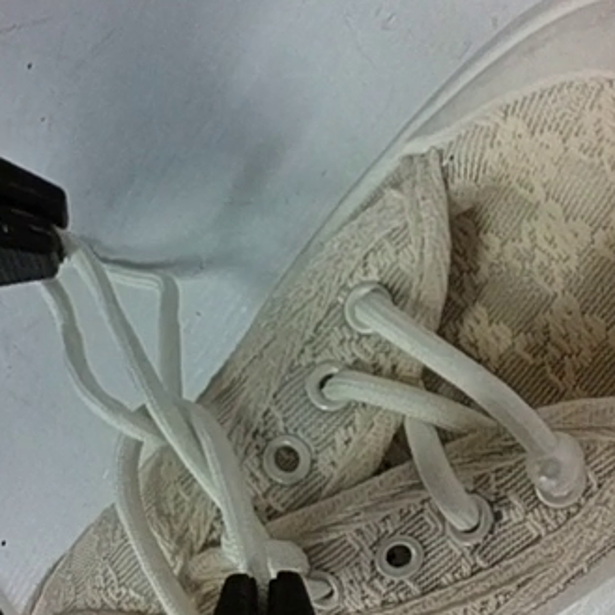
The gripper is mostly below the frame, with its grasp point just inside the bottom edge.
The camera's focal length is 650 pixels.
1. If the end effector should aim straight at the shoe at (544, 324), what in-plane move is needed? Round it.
Right: 2 inches, then up: 1 inch
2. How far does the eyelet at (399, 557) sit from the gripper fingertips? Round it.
1 inch
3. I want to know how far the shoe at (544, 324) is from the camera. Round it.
4 inches
